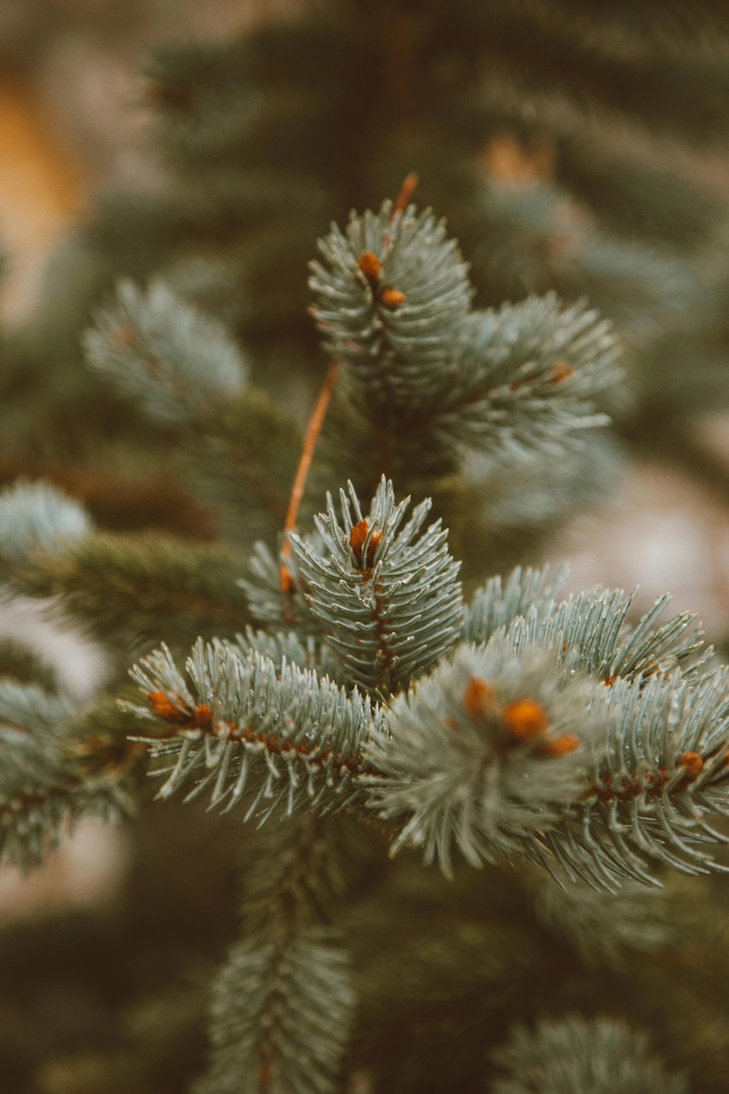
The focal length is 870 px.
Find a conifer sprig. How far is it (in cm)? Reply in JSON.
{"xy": [254, 731], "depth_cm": 21.3}
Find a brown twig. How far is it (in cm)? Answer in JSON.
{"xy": [305, 467], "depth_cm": 31.2}
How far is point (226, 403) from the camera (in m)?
0.382
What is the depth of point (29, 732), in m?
0.294
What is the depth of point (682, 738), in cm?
19.6
